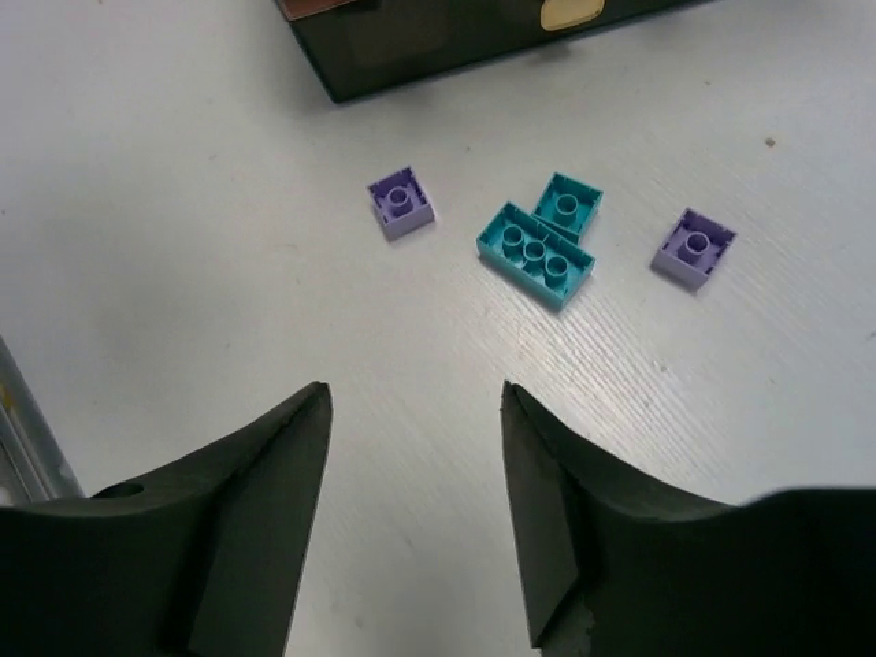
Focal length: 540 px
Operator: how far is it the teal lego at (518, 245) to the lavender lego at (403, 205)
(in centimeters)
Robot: 8 cm or so.
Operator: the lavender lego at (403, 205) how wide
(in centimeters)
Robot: It measures about 3 cm.
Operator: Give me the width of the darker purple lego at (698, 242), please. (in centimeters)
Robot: Approximately 3 cm.
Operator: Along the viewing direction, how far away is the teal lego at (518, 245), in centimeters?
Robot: 32 cm from the camera.
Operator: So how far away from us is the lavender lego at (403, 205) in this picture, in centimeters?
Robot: It's about 33 cm away.
